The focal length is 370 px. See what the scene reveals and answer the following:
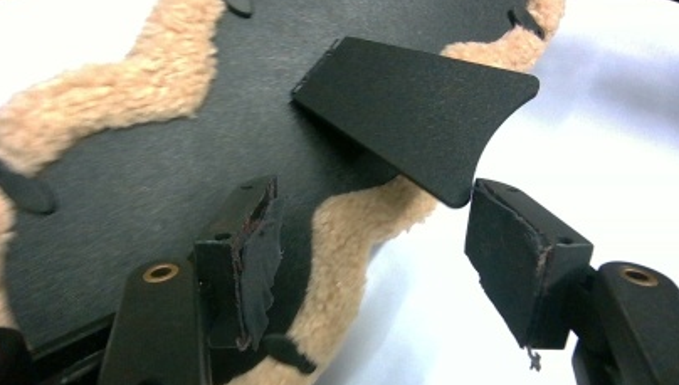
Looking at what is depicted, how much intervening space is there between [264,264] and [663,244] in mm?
223

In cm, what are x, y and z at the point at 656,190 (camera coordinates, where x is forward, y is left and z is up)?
(21.9, -19.3, 0.1)

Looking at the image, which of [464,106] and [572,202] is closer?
[464,106]

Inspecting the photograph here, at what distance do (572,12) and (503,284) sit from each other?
37.9cm

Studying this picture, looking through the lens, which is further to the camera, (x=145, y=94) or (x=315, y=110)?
(x=315, y=110)

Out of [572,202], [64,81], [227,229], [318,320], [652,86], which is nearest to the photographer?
[227,229]

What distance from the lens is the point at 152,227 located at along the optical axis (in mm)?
114

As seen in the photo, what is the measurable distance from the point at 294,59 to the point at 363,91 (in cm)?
3.3

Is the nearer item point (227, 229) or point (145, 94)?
point (227, 229)

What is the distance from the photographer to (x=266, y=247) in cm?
8.7

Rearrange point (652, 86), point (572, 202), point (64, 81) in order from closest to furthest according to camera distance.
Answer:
point (64, 81)
point (572, 202)
point (652, 86)

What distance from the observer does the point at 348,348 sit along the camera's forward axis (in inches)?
6.04

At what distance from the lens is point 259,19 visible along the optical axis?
0.464 ft

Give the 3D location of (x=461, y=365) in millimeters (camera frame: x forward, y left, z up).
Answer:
(152, -51, -73)

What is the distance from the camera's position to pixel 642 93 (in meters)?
0.28

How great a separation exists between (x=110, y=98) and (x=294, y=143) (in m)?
0.06

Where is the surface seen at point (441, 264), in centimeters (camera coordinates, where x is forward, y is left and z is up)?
(17.9, -5.0, -3.6)

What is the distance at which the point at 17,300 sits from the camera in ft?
0.32

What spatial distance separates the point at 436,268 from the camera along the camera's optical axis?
0.18 m

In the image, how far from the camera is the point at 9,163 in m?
0.10

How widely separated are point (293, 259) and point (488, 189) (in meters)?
0.07

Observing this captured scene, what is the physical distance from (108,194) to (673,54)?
431 millimetres

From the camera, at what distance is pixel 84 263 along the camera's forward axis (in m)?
0.10
